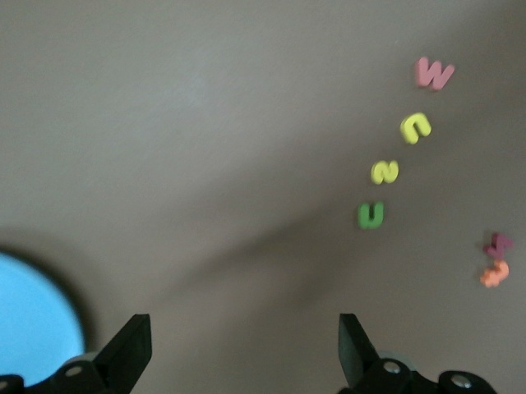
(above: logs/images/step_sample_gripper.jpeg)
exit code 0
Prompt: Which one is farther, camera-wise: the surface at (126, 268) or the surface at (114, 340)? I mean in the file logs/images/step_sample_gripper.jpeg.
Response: The surface at (126, 268), it's more distant.

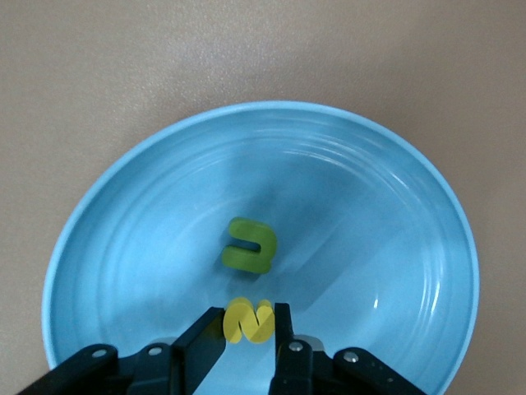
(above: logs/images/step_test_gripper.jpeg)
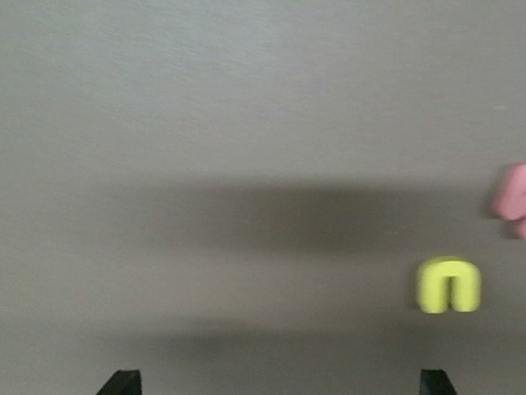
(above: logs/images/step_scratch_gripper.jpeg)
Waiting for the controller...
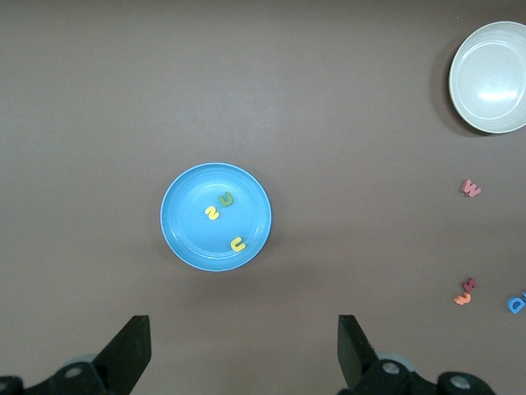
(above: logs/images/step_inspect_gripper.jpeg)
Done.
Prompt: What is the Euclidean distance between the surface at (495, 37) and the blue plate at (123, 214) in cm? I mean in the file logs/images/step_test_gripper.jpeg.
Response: The distance is about 19.2 cm.

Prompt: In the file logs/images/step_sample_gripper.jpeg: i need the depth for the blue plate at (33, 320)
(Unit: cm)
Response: Estimated at 29.8 cm.

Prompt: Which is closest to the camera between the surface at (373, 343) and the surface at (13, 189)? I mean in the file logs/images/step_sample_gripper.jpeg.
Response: The surface at (13, 189) is closest.

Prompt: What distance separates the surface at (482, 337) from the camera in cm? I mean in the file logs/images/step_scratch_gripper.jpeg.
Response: Its depth is about 22.6 cm.

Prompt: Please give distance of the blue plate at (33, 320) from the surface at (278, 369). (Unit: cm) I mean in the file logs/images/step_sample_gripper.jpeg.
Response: Around 24.7 cm, point to point.

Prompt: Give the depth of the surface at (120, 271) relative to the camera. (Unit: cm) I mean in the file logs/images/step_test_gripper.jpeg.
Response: Roughly 14.6 cm from the viewpoint.

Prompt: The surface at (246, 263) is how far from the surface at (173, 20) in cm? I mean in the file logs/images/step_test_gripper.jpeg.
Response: Roughly 11.1 cm in a straight line.

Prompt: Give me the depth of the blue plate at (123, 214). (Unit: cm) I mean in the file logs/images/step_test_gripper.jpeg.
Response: Estimated at 13.8 cm.

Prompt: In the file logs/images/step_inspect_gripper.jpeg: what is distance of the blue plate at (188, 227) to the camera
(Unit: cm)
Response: It's roughly 58.6 cm from the lens.

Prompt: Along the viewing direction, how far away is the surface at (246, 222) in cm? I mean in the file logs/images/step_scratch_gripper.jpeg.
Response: Depth: 21.9 cm.

